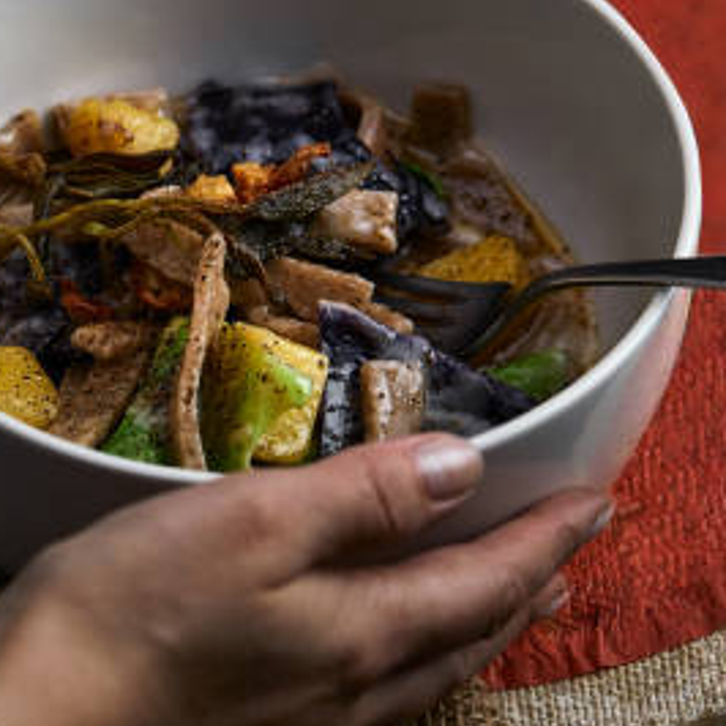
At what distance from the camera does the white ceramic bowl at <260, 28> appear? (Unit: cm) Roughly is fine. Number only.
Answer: 77
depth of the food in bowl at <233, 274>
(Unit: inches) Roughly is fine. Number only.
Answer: 27
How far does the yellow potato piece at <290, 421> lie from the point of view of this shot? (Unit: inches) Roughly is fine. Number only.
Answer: 25
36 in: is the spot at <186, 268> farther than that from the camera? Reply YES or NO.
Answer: NO.
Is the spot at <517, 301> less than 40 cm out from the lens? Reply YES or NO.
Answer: NO.
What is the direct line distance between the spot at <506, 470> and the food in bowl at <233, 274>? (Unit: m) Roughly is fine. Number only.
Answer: 0.09
